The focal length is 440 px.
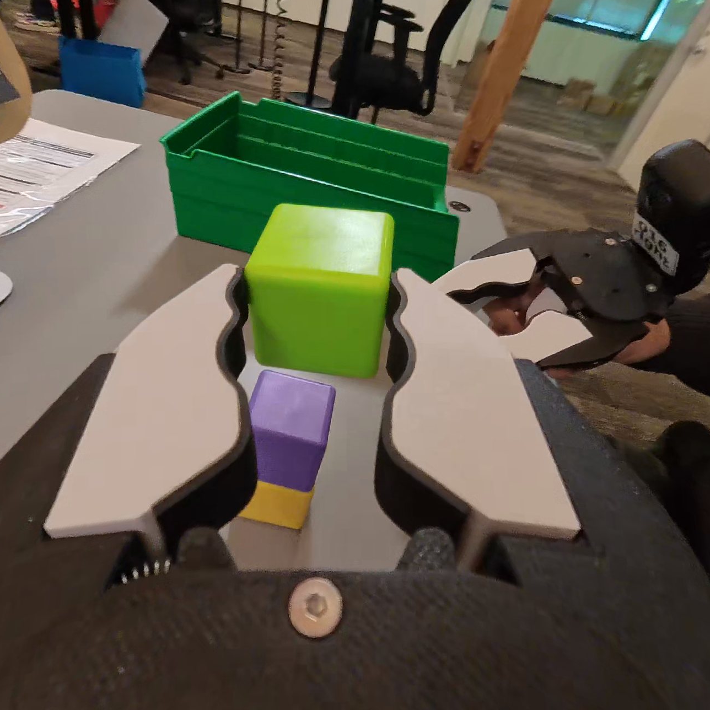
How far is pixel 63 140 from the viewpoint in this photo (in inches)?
21.14

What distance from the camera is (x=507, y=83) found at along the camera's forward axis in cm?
251.8

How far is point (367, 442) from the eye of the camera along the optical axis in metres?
0.325

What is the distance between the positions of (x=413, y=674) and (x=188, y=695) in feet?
0.074

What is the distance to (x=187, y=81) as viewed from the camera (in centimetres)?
295.3

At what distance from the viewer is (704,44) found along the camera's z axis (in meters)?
2.861

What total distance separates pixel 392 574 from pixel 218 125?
0.548 meters

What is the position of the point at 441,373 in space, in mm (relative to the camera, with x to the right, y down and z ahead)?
(17, 3, 90)

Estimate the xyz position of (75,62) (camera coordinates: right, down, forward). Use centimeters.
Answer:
(-158.2, -165.7, 221.5)

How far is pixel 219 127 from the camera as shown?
1.584 ft

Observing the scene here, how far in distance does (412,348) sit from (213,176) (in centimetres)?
36.3

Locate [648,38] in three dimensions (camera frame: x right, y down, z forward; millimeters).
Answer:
(2867, -3137, 4251)

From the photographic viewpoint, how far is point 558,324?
0.925ft

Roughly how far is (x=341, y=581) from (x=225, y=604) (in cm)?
1.3

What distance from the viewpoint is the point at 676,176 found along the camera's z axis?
0.224 metres

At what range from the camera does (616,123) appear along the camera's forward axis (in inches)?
181.59
